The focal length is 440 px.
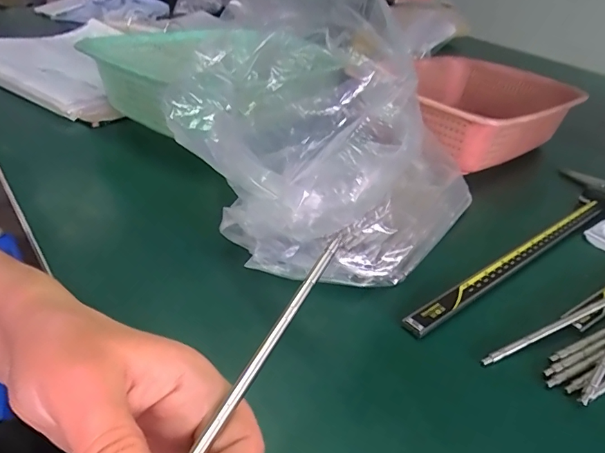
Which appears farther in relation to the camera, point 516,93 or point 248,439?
point 516,93

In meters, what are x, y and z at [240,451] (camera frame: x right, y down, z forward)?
(-0.022, 0.081, 0.159)

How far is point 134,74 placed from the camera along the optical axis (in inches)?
16.21

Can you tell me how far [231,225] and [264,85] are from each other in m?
0.128

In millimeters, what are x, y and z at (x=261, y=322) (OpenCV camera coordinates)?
(-29, 67, 309)

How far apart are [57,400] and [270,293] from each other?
6.72 inches

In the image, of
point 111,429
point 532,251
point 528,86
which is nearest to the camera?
point 111,429

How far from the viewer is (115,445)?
0.144 meters

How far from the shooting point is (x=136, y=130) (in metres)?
0.490

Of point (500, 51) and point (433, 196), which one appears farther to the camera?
point (500, 51)

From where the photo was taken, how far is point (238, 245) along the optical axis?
0.325m

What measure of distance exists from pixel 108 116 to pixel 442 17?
1.912 feet

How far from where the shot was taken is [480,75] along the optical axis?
24.44 inches

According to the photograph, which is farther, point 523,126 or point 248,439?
point 523,126

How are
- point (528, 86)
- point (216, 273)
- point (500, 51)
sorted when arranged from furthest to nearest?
point (500, 51), point (528, 86), point (216, 273)

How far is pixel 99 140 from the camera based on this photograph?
478 millimetres

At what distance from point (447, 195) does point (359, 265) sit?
107 millimetres

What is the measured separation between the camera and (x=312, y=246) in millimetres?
313

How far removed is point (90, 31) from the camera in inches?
28.18

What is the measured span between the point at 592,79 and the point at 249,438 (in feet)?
3.124

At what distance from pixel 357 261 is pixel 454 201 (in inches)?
5.00

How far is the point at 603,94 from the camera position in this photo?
825 millimetres

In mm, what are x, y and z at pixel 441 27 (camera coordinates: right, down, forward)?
(243, -348, 757)
